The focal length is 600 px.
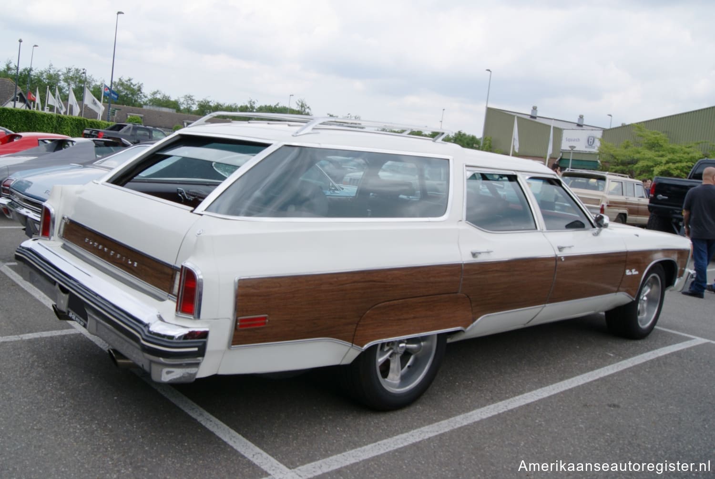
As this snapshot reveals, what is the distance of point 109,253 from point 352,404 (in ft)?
5.57

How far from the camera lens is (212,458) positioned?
9.86 feet

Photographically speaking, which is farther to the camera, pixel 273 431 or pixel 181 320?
pixel 273 431

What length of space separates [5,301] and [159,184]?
2.29 meters

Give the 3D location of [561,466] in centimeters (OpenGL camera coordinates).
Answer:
(112, -124, -329)

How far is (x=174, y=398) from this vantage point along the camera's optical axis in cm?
364

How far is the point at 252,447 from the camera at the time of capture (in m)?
3.15

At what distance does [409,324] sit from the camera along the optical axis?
349cm

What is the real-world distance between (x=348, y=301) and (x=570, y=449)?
158cm

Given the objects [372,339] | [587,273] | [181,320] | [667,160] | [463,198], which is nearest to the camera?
[181,320]

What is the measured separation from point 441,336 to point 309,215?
1211mm

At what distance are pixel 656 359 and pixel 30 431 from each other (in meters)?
4.84

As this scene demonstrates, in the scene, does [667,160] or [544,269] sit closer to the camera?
[544,269]

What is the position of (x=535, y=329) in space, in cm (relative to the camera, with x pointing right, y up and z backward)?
(175, -88, -593)

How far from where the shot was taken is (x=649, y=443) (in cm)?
364

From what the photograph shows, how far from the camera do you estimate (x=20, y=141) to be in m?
13.5

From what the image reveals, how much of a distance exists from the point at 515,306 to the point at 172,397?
2.34 metres

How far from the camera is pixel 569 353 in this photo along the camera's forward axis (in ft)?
17.3

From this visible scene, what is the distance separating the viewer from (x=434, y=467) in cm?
313

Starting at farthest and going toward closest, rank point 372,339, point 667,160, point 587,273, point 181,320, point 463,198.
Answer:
point 667,160
point 587,273
point 463,198
point 372,339
point 181,320

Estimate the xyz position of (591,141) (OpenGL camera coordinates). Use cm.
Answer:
(1599, 668, -4116)

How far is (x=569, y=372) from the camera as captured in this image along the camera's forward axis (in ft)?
15.7

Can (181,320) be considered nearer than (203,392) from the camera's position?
Yes
